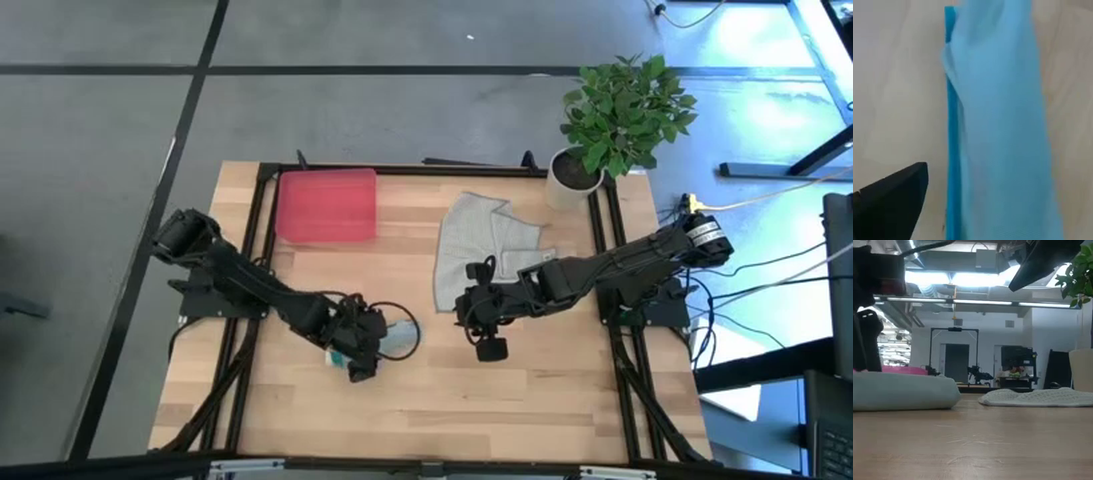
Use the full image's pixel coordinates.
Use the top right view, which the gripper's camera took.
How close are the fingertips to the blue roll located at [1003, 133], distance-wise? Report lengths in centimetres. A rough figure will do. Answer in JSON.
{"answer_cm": 5}

